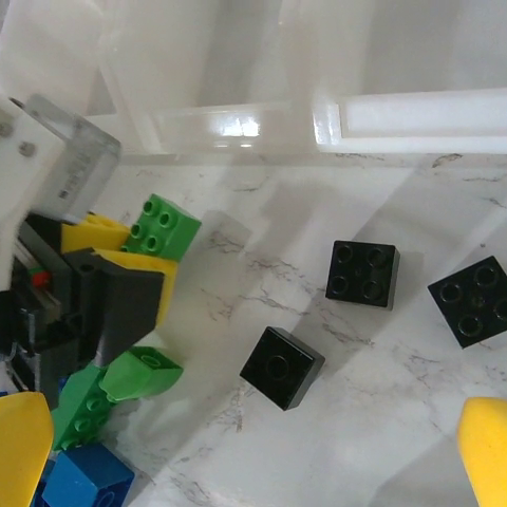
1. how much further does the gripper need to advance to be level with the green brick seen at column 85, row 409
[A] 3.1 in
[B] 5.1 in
B
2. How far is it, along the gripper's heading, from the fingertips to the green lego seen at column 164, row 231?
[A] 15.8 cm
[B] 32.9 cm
A
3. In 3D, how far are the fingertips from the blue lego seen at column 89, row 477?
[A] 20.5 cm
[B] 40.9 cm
A
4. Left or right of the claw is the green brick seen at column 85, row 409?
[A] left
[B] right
A
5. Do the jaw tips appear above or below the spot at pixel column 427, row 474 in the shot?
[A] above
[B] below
A
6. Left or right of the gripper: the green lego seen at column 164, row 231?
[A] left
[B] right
A
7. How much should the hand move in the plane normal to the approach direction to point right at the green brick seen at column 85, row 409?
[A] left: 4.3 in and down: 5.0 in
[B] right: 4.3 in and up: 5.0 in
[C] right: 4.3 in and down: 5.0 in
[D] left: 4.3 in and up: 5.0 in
A
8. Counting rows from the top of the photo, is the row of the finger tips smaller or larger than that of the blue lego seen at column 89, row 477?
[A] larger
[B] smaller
B
